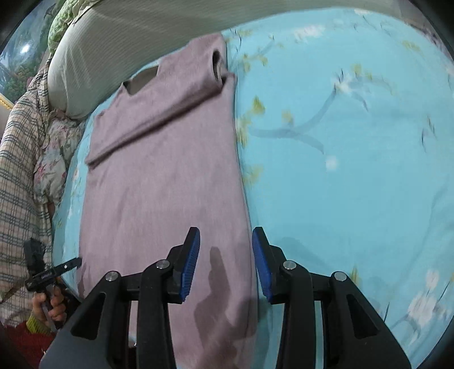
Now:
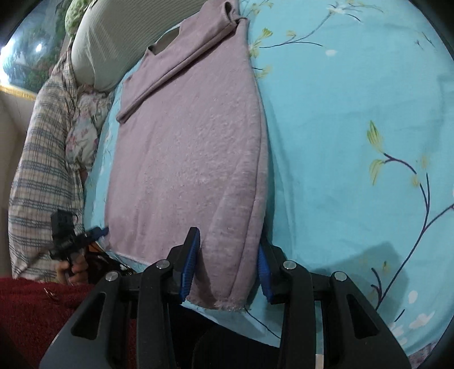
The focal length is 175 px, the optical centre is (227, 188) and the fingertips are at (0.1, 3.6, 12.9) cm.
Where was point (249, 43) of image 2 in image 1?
[236, 116]
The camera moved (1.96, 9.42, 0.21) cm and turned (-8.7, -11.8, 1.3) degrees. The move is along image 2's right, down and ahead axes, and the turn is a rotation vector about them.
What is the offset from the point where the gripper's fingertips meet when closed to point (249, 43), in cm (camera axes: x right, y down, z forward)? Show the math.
Same point in image 1: (236, 116)
Lens distortion: too large to triangulate
Estimated depth ~ 19.3 cm
Right of the camera ~ 3.3 cm
Down from the camera ~ -21.7 cm
Offset = (right, down, depth) - fingertips = (3.3, -21.7, 19.3) - (0.1, 3.6, 12.9) = (3.2, -25.3, 6.4) cm
If I closed now, would that point be between the fingertips? no
